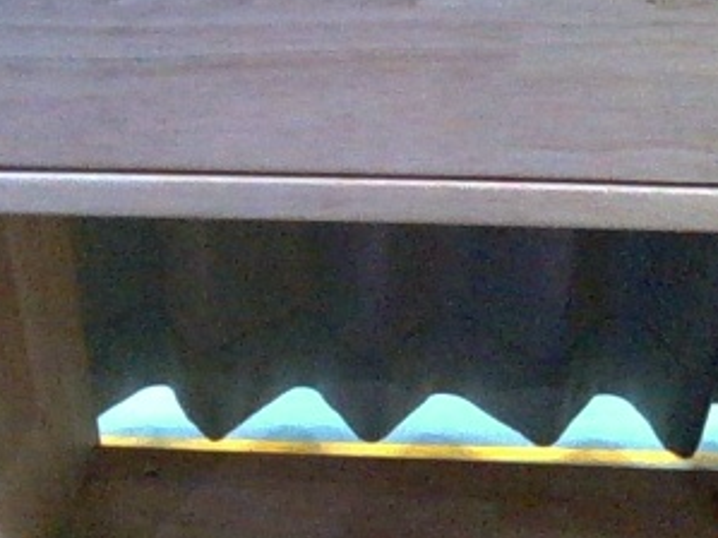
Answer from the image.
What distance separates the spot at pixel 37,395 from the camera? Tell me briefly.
The spot at pixel 37,395 sits 64.2 centimeters from the camera.

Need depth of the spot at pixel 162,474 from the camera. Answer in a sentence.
From the viewpoint of this photo, the spot at pixel 162,474 is 80.2 centimeters away.

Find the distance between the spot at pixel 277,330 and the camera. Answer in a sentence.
The spot at pixel 277,330 lies at roughly 79.7 centimeters from the camera.

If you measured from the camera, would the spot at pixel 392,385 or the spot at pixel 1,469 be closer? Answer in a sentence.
Between the spot at pixel 392,385 and the spot at pixel 1,469, the one closer to the camera is the spot at pixel 1,469.

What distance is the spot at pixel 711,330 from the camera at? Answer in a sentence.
The spot at pixel 711,330 appears at a camera distance of 75.0 centimeters.

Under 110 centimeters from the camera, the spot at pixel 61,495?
yes

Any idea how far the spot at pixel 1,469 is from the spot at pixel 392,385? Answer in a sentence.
The distance separating the spot at pixel 1,469 and the spot at pixel 392,385 is roughly 34.0 centimeters.

